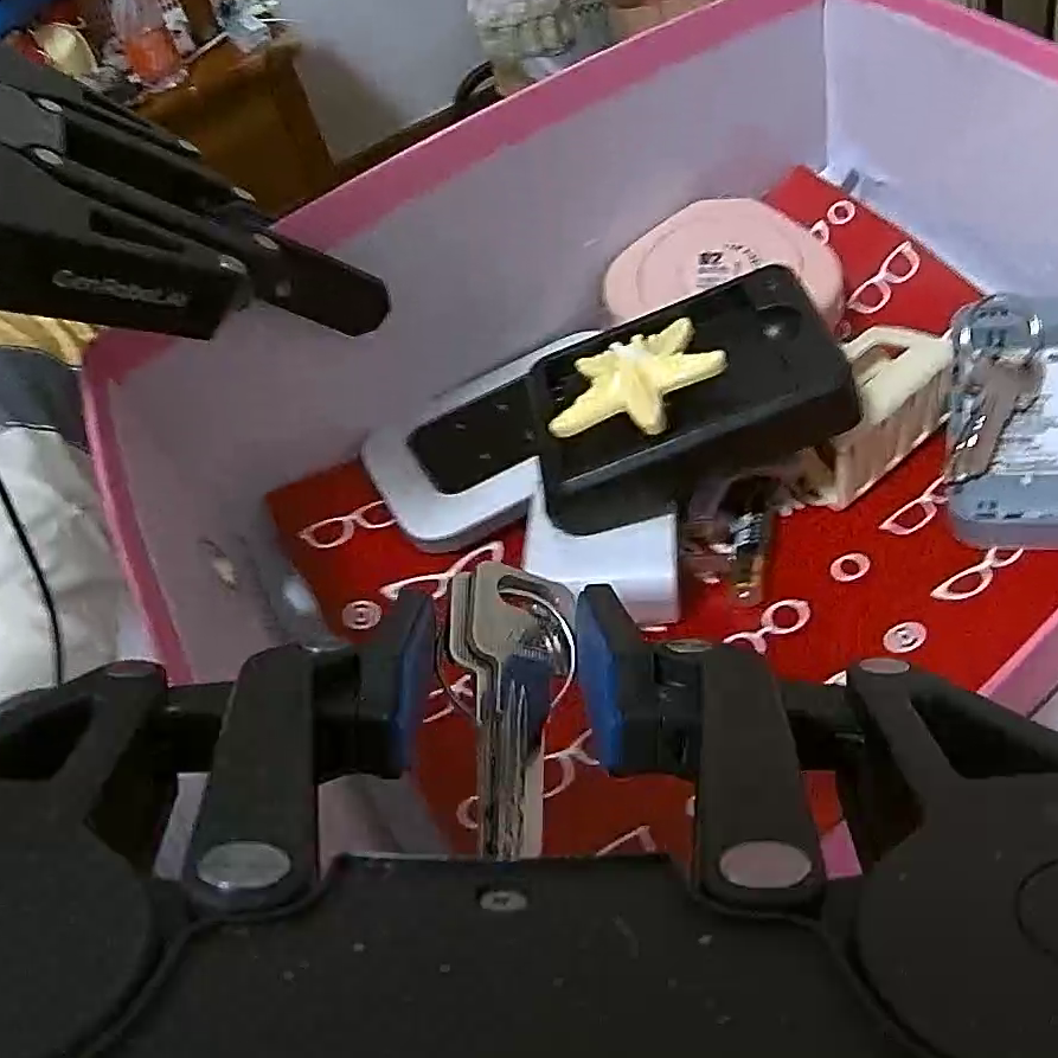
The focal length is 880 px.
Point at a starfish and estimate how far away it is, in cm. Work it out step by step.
Location: (641, 369)
Opposite edges: (550, 422), (726, 355)
Span in pixels = sqrt((726 - 550)**2 + (422 - 355)**2) = 188 px
Physical span ~ 5.3 cm
Depth = focal length * physical span / span in pixels = 880 * 5.3 / 188 = 24.8 cm
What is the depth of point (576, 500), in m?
0.236
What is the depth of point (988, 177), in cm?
27.4
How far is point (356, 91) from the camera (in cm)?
158.6
